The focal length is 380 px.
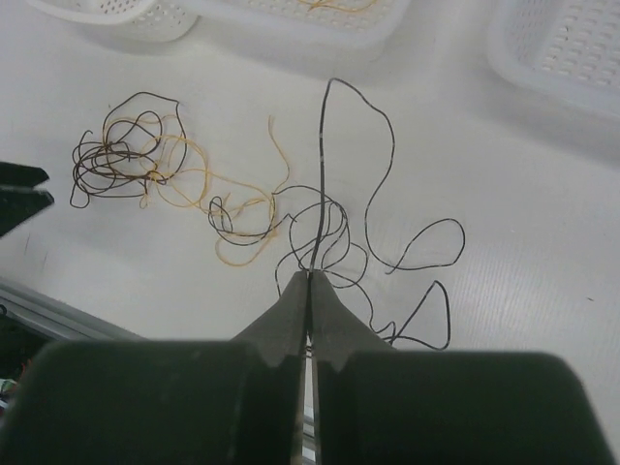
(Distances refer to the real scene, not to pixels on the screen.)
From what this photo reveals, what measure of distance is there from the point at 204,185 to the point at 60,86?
0.289 m

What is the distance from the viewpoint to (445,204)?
365 millimetres

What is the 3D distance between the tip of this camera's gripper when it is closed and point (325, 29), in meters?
0.243

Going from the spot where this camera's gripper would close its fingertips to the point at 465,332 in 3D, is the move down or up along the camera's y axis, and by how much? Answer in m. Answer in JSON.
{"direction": "down", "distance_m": 0.071}

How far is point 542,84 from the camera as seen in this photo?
0.831 feet

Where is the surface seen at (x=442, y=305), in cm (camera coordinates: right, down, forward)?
(12.5, 6.5, 35.9)

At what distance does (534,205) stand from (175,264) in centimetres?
38.6

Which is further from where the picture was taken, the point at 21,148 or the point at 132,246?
the point at 21,148

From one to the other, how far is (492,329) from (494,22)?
0.253 metres

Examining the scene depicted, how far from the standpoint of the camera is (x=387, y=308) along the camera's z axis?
0.374 metres

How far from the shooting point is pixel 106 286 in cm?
48.1

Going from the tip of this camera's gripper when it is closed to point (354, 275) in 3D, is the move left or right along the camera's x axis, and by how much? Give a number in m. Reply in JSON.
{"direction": "right", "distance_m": 0.045}

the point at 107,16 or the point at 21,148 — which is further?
the point at 21,148

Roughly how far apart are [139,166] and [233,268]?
189 millimetres

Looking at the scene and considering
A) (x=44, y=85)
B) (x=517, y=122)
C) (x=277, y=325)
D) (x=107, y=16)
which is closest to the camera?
(x=277, y=325)

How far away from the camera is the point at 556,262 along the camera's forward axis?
333 mm

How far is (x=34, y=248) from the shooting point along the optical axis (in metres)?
0.524

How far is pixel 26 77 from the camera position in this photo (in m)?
0.555

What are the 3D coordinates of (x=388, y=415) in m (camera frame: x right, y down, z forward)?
(0.006, 0.014, 0.030)

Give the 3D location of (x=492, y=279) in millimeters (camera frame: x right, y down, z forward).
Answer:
(168, 39, 347)

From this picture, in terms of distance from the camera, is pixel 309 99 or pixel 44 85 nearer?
pixel 309 99

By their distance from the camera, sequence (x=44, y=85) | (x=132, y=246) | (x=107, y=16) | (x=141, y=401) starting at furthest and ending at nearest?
(x=44, y=85) > (x=132, y=246) > (x=107, y=16) > (x=141, y=401)

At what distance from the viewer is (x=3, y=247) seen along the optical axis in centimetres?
54.2

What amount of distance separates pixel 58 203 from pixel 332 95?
401mm

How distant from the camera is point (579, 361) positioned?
32.2cm

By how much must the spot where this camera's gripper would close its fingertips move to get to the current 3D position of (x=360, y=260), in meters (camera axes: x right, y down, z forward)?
(0.052, 0.005, 0.236)

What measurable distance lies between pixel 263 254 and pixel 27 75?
46.9 cm
